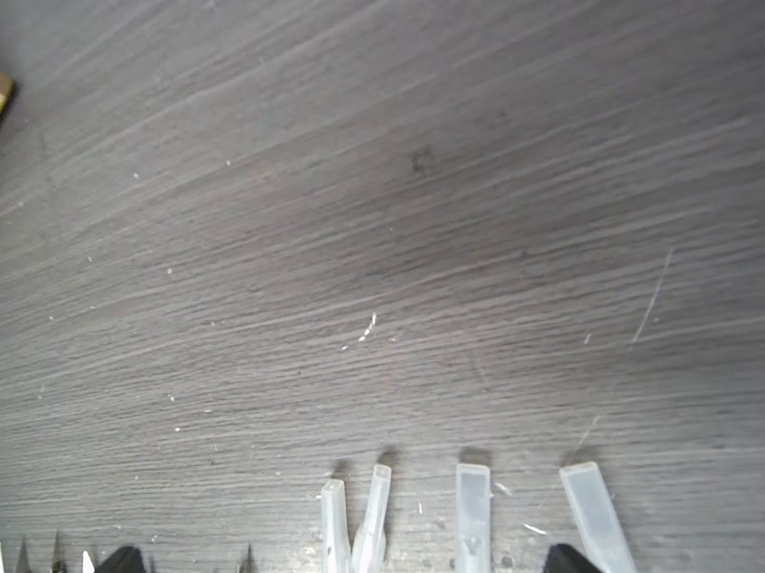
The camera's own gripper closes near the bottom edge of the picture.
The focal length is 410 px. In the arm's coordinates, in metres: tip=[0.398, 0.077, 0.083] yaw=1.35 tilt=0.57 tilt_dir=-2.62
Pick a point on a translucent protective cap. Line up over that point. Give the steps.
Translucent protective cap: at (370, 535)
Spot straight below the gripper: (427, 462)
Offset right in the image ≈ -0.021 m
Offset up in the image ≈ -0.030 m
Image right, in the arm's axes = (cos(yaw), sin(yaw)) = (cos(1.35), sin(1.35)) = (0.219, 0.976)
Image up, in the arm's axes = (-sin(yaw), cos(yaw)) = (-0.976, 0.219)
Move = offset right × image right + offset up × image up = -0.021 × (0.219, 0.976) + (-0.030) × (-0.976, 0.219) = (0.025, -0.027) m
Goal = tip + move = (0.398, 0.077) + (0.025, -0.027) = (0.423, 0.050) m
Distance to move = √(0.025² + (-0.027)²) = 0.037 m
Lined up already (within 0.02 m)? 0.037 ≥ 0.02, so no
